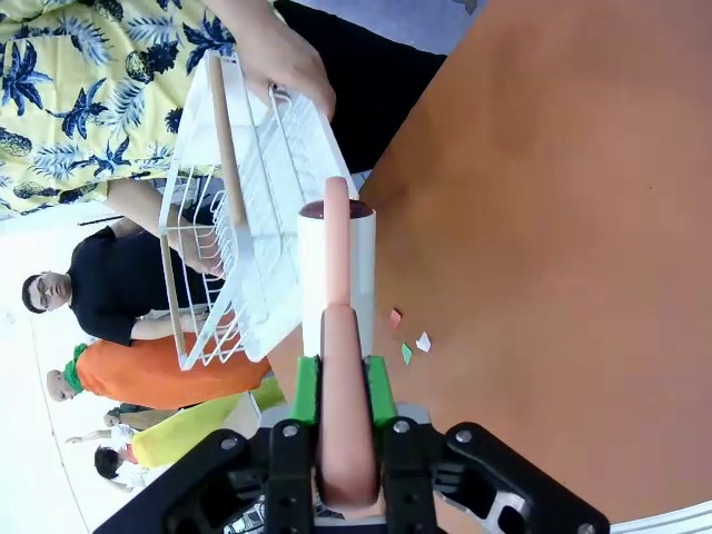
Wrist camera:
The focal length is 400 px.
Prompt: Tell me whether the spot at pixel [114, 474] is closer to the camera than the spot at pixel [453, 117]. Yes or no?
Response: no

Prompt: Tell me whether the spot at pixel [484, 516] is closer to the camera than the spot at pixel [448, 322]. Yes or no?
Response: yes

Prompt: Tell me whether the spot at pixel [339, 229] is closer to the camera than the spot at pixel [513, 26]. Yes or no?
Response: yes

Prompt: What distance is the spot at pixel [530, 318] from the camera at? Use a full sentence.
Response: In this image, the depth of the spot at pixel [530, 318] is roughly 0.439 m.

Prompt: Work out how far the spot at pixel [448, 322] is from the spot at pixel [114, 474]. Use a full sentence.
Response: The actual distance between the spot at pixel [448, 322] and the spot at pixel [114, 474] is close to 3.061 m.

